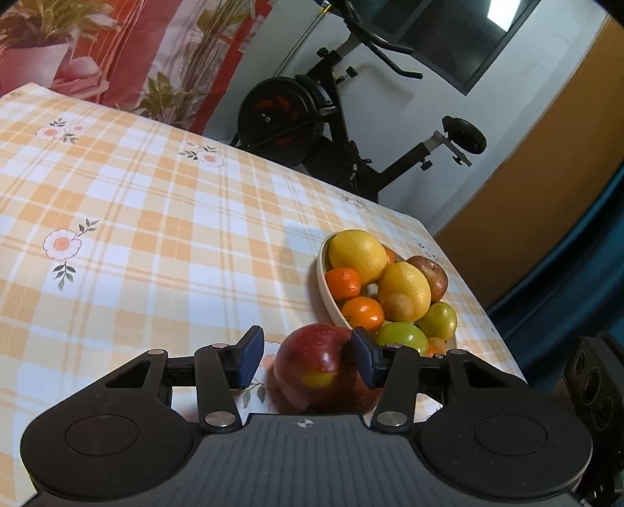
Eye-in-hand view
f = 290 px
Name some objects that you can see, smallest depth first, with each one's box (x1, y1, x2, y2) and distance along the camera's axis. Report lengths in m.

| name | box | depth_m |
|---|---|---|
| red apple | [273, 324, 381, 414] | 0.138 |
| green fruit | [375, 322, 429, 356] | 0.224 |
| brown fruit | [383, 293, 414, 322] | 0.243 |
| yellow fruit | [378, 261, 431, 322] | 0.269 |
| yellow fruit | [328, 230, 387, 287] | 0.272 |
| fruit bowl | [316, 233, 456, 349] | 0.276 |
| green fruit | [416, 302, 457, 342] | 0.284 |
| brown fruit | [406, 255, 448, 303] | 0.308 |
| black exercise bike | [232, 0, 487, 202] | 1.225 |

